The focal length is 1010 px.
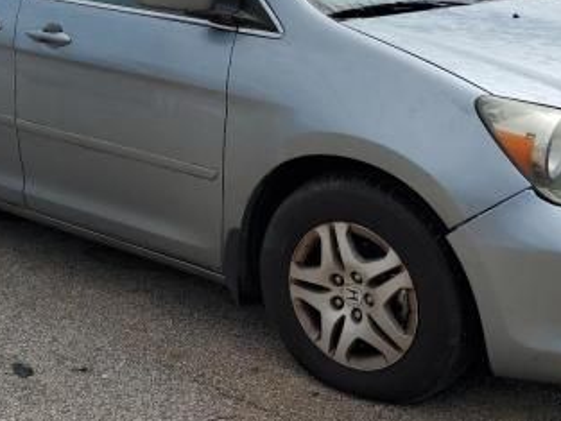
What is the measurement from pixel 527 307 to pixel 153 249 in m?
1.47

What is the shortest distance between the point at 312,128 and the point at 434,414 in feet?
3.10

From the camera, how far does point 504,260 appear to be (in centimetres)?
273

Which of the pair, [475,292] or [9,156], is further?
[9,156]

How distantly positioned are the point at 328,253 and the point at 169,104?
0.80 metres

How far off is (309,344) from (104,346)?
81 cm

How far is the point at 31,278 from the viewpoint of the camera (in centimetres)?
431

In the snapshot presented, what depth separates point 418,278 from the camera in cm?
289

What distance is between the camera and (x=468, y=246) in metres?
2.77

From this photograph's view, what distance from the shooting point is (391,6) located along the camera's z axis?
336 centimetres

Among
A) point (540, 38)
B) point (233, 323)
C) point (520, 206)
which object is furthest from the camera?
point (233, 323)

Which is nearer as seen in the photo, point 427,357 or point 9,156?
point 427,357

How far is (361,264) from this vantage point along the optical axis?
301 cm

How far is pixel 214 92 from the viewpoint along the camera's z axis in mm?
3303

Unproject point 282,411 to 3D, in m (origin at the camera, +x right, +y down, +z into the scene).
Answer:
(0.01, 0.61, 3.14)

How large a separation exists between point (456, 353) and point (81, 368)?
1.30 meters

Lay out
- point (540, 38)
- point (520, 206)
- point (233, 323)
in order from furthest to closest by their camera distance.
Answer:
point (233, 323)
point (540, 38)
point (520, 206)

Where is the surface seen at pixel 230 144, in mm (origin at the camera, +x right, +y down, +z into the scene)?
(-163, -216, 3282)

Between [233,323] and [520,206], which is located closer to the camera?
[520,206]

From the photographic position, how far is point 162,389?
3308mm

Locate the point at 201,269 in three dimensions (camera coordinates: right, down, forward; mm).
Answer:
(-273, 204, 3542)

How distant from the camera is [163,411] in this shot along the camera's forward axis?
3160 mm

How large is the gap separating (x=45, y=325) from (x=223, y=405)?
96 cm
